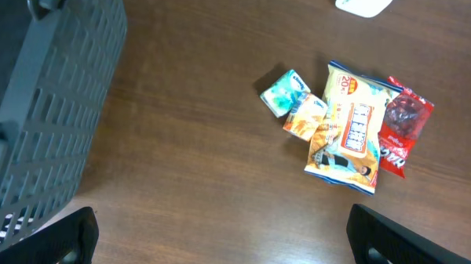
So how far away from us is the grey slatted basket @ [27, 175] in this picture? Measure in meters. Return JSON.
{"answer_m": 0.224}
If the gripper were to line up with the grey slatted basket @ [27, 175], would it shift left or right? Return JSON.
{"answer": "left"}
